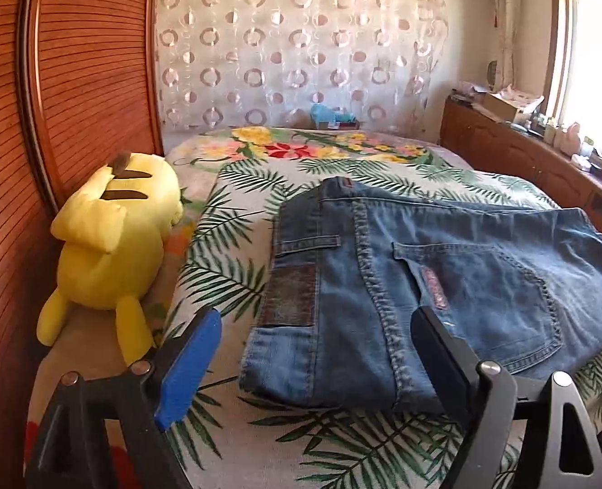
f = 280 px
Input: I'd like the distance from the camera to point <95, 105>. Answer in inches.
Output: It's roughly 21.6 in from the lens.
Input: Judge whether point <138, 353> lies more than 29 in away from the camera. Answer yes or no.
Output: no
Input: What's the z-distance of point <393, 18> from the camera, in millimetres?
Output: Roughly 1402 mm.
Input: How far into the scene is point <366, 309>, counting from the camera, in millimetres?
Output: About 183 mm from the camera.
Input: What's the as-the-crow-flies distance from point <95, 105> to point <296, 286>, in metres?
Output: The distance is about 0.789 m.
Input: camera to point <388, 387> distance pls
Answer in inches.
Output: Roughly 5.4 in from the viewpoint.
